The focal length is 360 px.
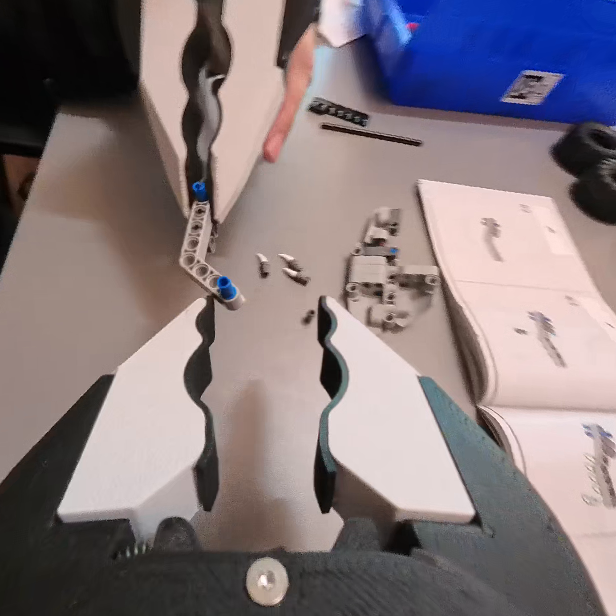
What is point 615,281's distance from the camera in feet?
1.050

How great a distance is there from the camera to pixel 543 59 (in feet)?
1.195

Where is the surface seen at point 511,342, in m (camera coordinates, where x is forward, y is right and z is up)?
(0.239, 0.123, -0.024)

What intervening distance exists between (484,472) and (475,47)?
384 millimetres

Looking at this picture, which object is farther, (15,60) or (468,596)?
(15,60)

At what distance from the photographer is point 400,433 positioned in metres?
0.078

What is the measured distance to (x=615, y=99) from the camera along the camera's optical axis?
0.416 m

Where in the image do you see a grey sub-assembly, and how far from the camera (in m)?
[380,283], 0.242 m

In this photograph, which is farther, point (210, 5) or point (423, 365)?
point (423, 365)

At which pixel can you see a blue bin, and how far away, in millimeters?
(532, 10), 324 millimeters

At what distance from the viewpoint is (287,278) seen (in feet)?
0.803

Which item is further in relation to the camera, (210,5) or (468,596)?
(210,5)

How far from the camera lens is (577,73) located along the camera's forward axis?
0.382 m

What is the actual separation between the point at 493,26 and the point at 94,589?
1.403ft

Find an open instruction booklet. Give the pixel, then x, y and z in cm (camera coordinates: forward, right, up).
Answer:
(524,283), at (29.0, 15.6, 1.5)

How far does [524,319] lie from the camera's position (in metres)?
0.259

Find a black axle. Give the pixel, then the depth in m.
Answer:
[371,134], 0.345 m

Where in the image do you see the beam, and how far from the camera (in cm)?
(195, 246), 14.8 cm

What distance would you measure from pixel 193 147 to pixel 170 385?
4.80 inches

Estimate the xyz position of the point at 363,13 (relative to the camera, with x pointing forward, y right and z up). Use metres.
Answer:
(0.454, 0.058, 0.340)

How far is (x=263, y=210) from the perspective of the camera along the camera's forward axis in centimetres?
27.1

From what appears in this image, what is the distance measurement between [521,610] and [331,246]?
0.769ft
